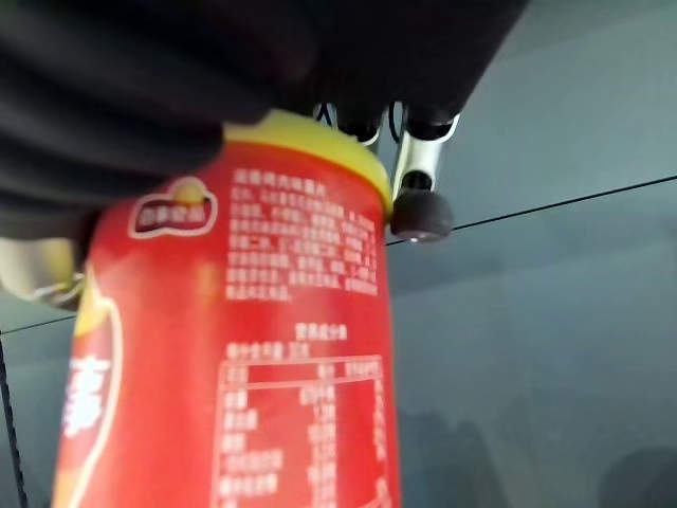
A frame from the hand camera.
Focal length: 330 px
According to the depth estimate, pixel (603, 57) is 225 mm from the camera.
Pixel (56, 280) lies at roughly 76 mm from the camera.
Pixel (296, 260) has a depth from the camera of 64 mm.
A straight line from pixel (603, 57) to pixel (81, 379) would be 331 mm long.
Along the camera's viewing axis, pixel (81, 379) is 61 mm out.
